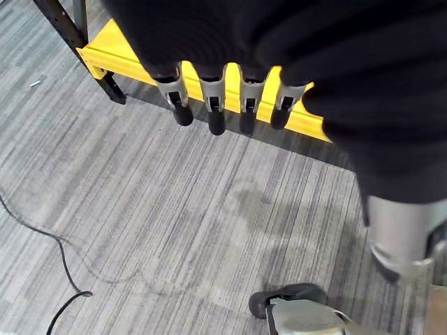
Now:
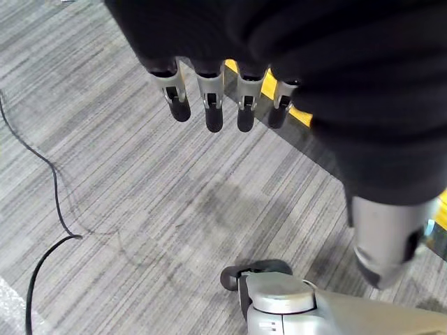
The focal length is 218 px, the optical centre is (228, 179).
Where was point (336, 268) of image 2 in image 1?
[362, 257]
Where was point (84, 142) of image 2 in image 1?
[82, 208]
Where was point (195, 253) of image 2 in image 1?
[214, 284]
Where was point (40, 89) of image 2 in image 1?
[31, 172]
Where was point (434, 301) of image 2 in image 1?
out of view
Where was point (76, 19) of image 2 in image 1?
[47, 98]
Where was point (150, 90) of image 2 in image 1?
[129, 140]
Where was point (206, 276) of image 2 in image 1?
[231, 304]
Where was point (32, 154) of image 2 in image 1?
[39, 234]
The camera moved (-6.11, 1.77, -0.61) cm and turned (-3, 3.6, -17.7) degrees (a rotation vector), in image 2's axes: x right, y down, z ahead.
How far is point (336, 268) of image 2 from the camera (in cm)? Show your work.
Same point in image 1: (362, 257)
Lens distortion: small
Corrected for the turn = (362, 257) rotated by (3, -3.6, 17.7) degrees = (315, 275)
Disparity in x = 315 - 336 = -21 px
Pixels from centre = 315 - 228 = 87 px
Depth = (focal length * move right - pixels from centre * move ahead) / disparity = (218 * (-6.11) - 87 * (-0.61)) / (-21) = (-1331.98 - (-53.07)) / (-21) = -1278.91 / (-21) = 60.9 cm
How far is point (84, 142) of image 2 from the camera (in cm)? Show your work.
Same point in image 1: (82, 208)
Lens distortion: small
Corrected for the turn = (82, 208) rotated by (3, -3.6, 17.7) degrees = (61, 148)
Disparity in x = 61 - 84 = -23 px
Pixels from centre = 61 - 228 = -167 px
Depth = (focal length * move right - pixels from centre * move ahead) / disparity = (218 * (-6.11) - (-167) * (-0.61)) / (-23) = (-1331.98 - 101.87) / (-23) = -1433.85 / (-23) = 62.3 cm
